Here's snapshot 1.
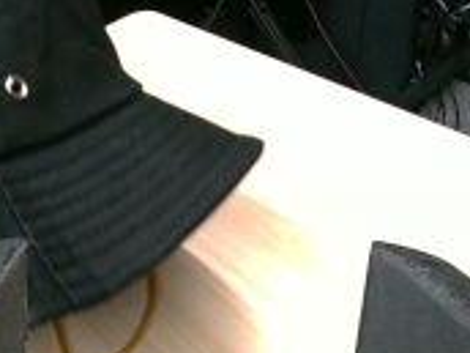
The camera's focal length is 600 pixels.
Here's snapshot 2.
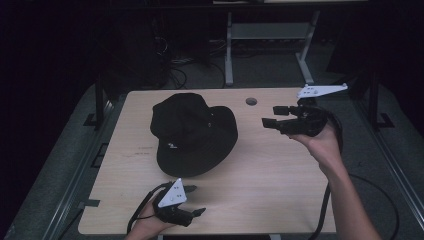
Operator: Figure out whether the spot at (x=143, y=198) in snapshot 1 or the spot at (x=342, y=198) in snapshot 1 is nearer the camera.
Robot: spot at (x=143, y=198) in snapshot 1
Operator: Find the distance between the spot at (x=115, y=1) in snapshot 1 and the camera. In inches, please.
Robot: 59.1
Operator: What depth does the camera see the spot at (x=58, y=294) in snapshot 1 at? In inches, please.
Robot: 7.5
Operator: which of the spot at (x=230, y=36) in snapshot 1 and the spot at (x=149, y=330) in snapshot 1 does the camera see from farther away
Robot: spot at (x=230, y=36) in snapshot 1
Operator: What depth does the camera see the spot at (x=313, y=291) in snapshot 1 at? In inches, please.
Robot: 15.8
